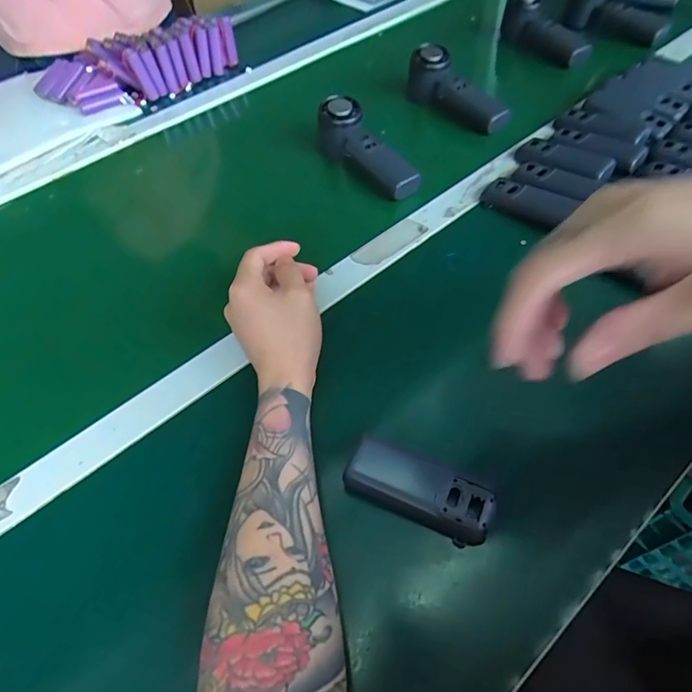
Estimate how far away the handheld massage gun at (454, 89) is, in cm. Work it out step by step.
Endpoints: (413, 51), (496, 131)
Actual span ≈ 15.9 cm
Apparent span = √((496 − 413)² + (131 − 51)²) = 115 px
Focal length ≈ 460 px
Depth = focal length × actual span ÷ apparent span = 460 × 15.9 ÷ 115 = 63.6 cm
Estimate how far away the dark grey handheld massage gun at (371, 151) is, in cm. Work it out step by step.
Endpoints: (321, 104), (403, 199)
Actual span ≈ 15.3 cm
Apparent span = √((403 − 321)² + (199 − 104)²) = 125 px
Depth = focal length × actual span ÷ apparent span = 460 × 15.3 ÷ 125 = 56.3 cm
